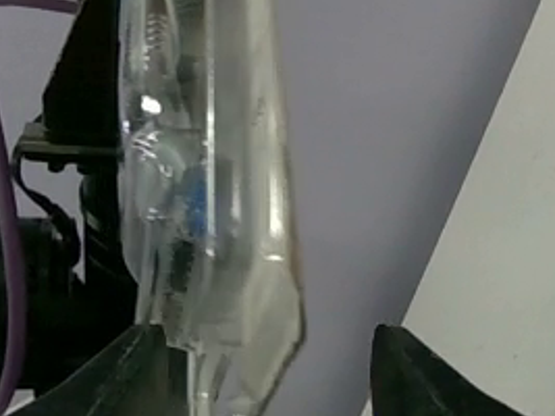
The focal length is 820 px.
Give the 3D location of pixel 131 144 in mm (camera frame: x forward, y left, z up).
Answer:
(157, 28, 12)

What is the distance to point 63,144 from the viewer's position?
26.8cm

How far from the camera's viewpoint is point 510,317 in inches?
24.89

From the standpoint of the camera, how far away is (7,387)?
34.1 centimetres

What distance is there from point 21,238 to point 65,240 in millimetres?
18

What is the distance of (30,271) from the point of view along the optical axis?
32.8 centimetres

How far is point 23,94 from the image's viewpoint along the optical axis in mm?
713

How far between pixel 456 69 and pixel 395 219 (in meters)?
0.169

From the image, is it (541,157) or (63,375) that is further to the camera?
(541,157)

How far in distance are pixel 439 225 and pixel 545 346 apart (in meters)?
0.281

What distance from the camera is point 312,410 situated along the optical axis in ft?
2.643

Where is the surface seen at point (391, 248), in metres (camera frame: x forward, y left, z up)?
(0.830, -0.115, -0.041)

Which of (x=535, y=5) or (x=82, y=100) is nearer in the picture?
(x=82, y=100)

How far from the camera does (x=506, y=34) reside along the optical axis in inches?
34.19

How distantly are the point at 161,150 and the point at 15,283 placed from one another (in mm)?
200

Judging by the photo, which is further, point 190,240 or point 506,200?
point 506,200

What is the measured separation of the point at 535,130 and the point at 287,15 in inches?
10.03

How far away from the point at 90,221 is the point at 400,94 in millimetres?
563

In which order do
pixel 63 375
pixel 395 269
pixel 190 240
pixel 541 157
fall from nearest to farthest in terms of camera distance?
pixel 190 240
pixel 63 375
pixel 541 157
pixel 395 269

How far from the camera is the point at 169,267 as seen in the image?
0.141m

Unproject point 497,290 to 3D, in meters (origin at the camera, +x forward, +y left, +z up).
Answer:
(0.663, -0.178, -0.067)

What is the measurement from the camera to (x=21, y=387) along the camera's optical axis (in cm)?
34.8

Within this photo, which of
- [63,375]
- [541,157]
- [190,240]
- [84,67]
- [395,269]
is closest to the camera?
[190,240]
